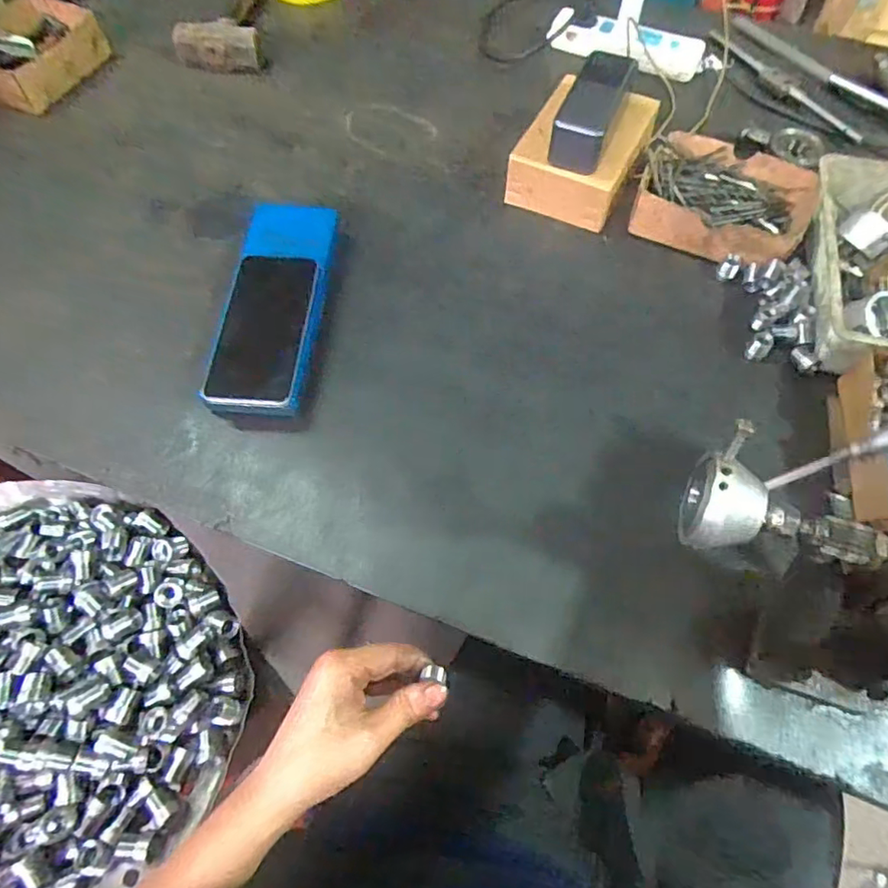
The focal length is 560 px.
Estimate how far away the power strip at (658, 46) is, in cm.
75.7
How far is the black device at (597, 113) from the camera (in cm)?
59.6
